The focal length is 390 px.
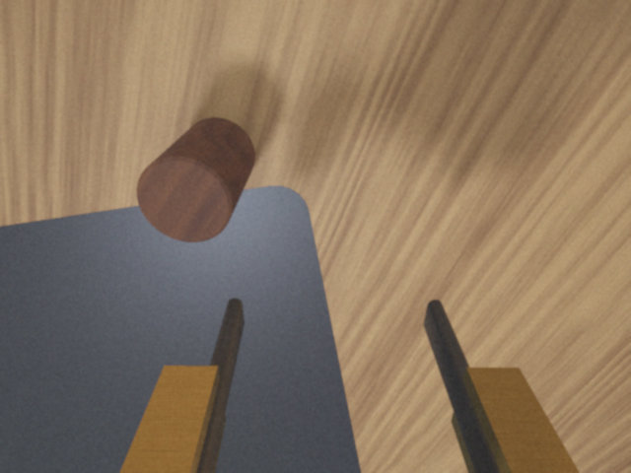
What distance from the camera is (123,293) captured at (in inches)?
9.74

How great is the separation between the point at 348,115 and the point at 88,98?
0.407 ft

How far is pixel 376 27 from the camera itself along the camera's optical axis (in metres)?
0.170

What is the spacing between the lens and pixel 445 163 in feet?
0.654

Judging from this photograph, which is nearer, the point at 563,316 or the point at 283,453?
the point at 563,316

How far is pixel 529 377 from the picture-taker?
0.909 ft

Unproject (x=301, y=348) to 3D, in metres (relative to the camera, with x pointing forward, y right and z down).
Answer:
(0.268, -0.010, 0.076)

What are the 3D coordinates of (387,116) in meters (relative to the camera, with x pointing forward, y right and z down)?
(0.189, 0.035, -0.057)

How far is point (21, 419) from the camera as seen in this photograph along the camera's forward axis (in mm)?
316

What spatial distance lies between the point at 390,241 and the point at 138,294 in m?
0.159

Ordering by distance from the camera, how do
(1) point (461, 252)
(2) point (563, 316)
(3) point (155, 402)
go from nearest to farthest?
1. (3) point (155, 402)
2. (1) point (461, 252)
3. (2) point (563, 316)

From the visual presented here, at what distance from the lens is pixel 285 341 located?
0.869ft

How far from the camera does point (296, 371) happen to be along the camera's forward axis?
279mm

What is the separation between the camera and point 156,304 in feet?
0.826

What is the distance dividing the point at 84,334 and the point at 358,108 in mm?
231

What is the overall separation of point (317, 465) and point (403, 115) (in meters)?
0.298

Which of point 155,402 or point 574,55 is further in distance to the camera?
point 574,55
